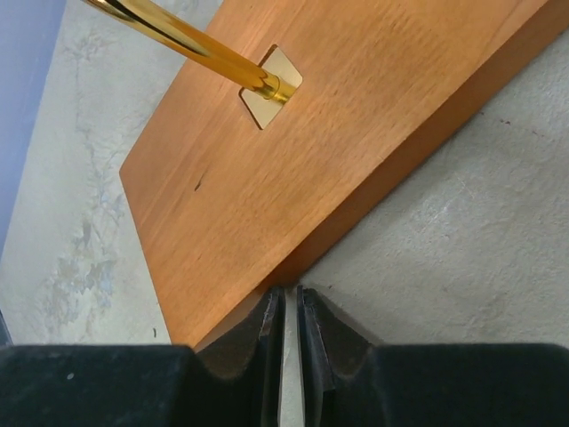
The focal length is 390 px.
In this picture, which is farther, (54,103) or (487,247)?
(54,103)

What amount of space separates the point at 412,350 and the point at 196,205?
0.487 ft

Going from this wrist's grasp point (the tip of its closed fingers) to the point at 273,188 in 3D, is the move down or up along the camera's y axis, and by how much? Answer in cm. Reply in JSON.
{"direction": "up", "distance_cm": 3.7}

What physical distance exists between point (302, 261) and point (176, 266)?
0.066 meters

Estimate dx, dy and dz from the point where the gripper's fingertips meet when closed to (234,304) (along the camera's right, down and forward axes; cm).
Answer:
(-2.2, 0.7, 0.0)

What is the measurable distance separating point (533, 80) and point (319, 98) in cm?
6.5

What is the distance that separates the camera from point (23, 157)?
43.1cm

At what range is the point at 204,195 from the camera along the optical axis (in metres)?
0.169

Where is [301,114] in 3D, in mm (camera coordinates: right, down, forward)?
(6, -35, 137)

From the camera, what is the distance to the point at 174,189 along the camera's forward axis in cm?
18.5

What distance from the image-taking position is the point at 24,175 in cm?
40.8

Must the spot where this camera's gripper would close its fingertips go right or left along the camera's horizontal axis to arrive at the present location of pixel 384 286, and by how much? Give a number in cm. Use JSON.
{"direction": "right", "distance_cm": 3.2}

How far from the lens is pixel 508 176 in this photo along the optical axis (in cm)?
11.2

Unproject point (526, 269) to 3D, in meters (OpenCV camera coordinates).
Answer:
(0.069, 0.016, 0.106)

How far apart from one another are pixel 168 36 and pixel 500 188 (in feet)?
0.350

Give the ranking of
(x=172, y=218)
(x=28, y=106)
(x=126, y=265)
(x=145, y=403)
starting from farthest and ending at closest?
1. (x=28, y=106)
2. (x=126, y=265)
3. (x=172, y=218)
4. (x=145, y=403)

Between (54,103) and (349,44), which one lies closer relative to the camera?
(349,44)

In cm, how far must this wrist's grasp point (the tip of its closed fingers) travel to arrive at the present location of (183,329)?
5.5

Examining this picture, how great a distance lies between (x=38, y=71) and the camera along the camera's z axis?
0.406m

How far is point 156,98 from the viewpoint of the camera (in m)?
0.249

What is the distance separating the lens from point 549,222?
0.104m

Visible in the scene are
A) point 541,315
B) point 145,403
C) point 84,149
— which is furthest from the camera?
point 84,149

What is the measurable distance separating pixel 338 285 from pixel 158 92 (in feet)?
0.580

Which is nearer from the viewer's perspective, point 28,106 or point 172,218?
point 172,218

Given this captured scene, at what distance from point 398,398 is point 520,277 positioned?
94 millimetres

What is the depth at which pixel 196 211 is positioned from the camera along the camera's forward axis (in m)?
0.171

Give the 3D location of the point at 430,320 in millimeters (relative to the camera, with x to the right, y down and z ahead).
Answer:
(47, 35, 122)
